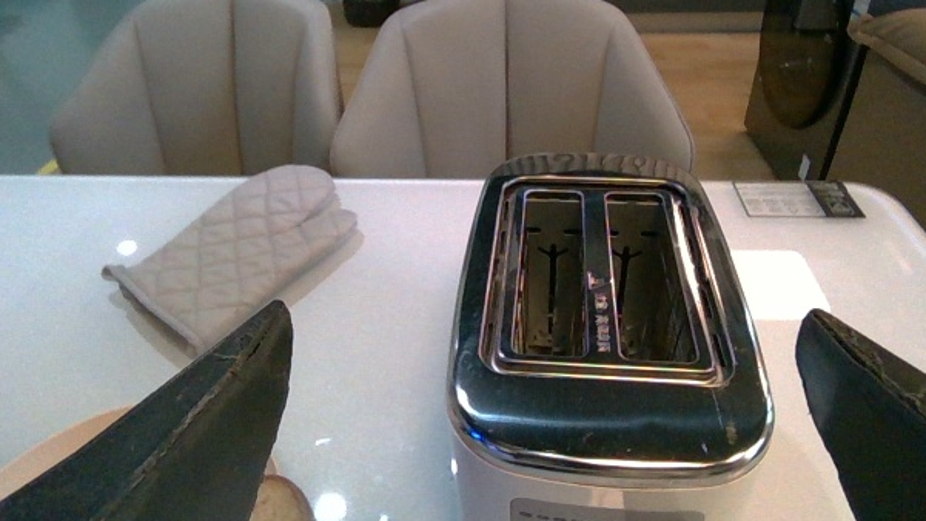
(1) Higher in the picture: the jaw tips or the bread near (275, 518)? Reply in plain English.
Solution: The jaw tips are higher in the picture.
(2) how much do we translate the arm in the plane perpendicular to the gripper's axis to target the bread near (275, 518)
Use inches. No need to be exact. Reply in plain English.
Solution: 5 inches to the left and 11 inches down, then it's aligned.
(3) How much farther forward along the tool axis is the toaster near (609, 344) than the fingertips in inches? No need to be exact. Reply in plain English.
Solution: 6 inches.
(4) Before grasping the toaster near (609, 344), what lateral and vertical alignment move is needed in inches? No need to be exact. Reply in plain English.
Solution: I'd say 2 inches to the right and 6 inches down.
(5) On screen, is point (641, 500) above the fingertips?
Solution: No.
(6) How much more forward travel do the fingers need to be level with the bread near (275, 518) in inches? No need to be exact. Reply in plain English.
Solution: That'd be 6 inches.
